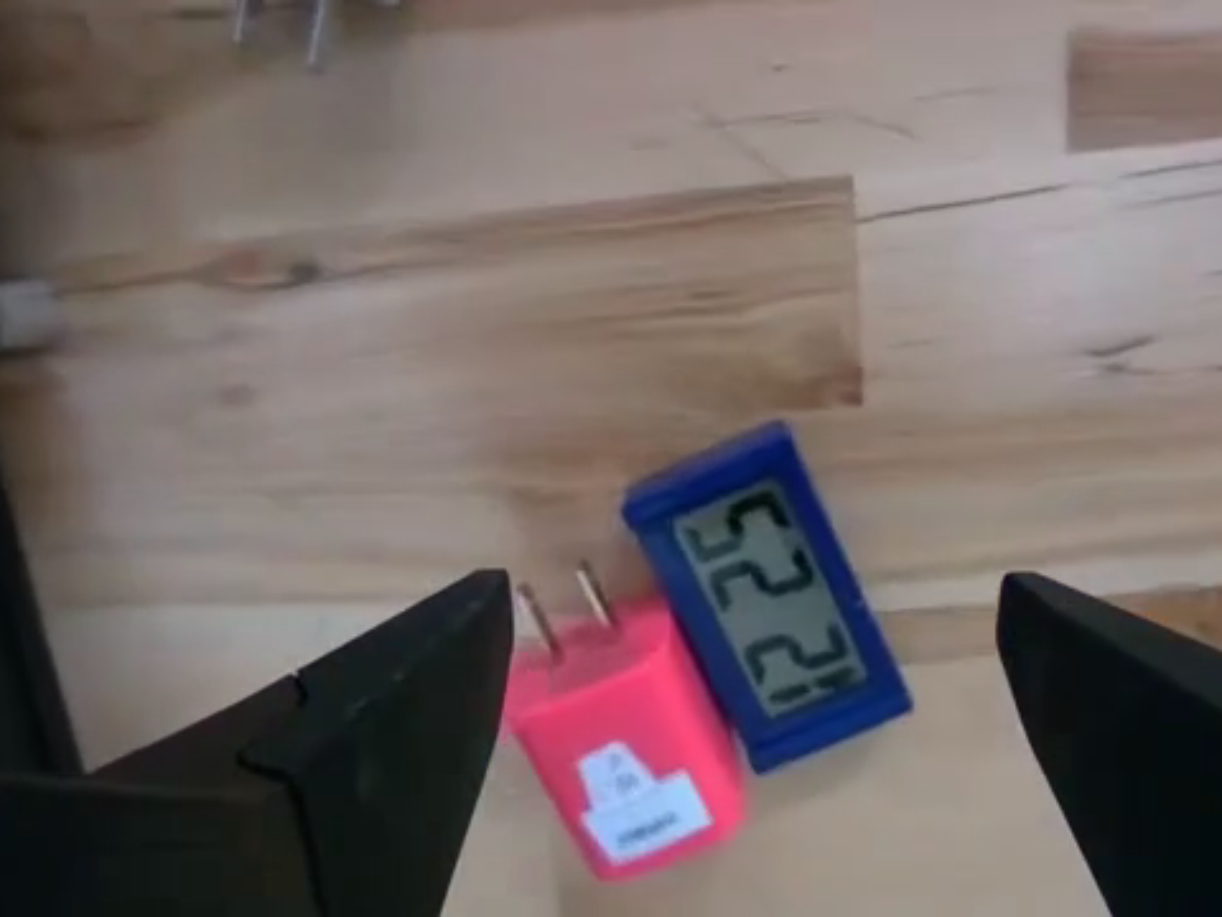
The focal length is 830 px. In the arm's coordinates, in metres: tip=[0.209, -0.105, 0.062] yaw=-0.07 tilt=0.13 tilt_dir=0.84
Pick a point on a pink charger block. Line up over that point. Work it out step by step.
Pink charger block: pixel (614, 727)
Going straight down, the gripper lands at: (708, 504)
Offset right in the picture ≈ -0.019 m
Offset up in the picture ≈ -0.034 m
Picture right, in the arm's axes = (cos(yaw), sin(yaw)) = (cos(-0.07), sin(-0.07)) = (0.998, -0.070)
Picture up, in the arm's axes = (-sin(yaw), cos(yaw)) = (0.070, 0.998)
Move = offset right * picture right + offset up * picture up = -0.019 * (0.998, -0.070) + (-0.034) * (0.070, 0.998) = (-0.021, -0.033) m
Target = tip + move = (0.209, -0.105) + (-0.021, -0.033) = (0.188, -0.138) m
Length of the move = sqrt((-0.021)^2 + (-0.033)^2) = 0.039 m
Lined up to begin with (within 0.02 m)? 0.039 >= 0.02, so no
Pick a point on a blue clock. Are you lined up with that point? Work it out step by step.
Blue clock: pixel (765, 594)
Going straight down, the gripper lands at: (708, 504)
Offset right in the picture ≈ 0.010 m
Offset up in the picture ≈ -0.019 m
Picture right, in the arm's axes = (cos(yaw), sin(yaw)) = (cos(-0.07), sin(-0.07)) = (0.998, -0.070)
Picture up, in the arm's axes = (-sin(yaw), cos(yaw)) = (0.070, 0.998)
Move = offset right * picture right + offset up * picture up = 0.010 * (0.998, -0.070) + (-0.019) * (0.070, 0.998) = (0.009, -0.020) m
Target = tip + move = (0.209, -0.105) + (0.009, -0.020) = (0.218, -0.125) m
Length of the move = sqrt(0.009^2 + (-0.020)^2) = 0.022 m
Lined up (within 0.02 m)? 0.022 >= 0.02, so no
